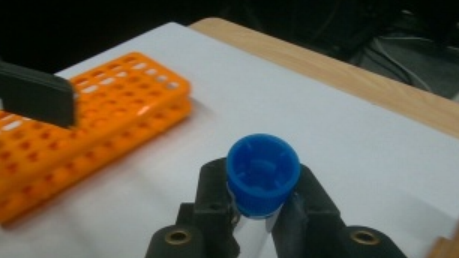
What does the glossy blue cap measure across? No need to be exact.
18 millimeters

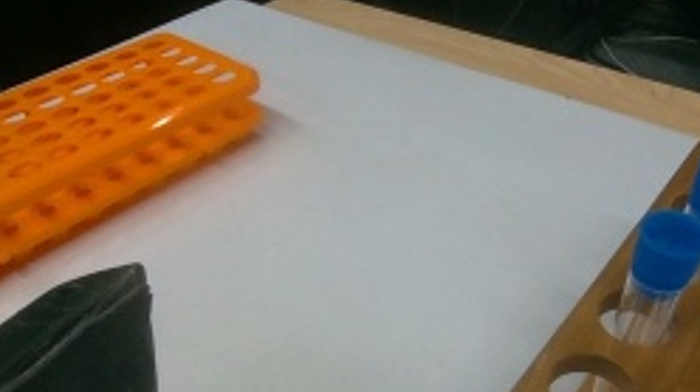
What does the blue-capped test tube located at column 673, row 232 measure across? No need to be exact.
13 millimeters

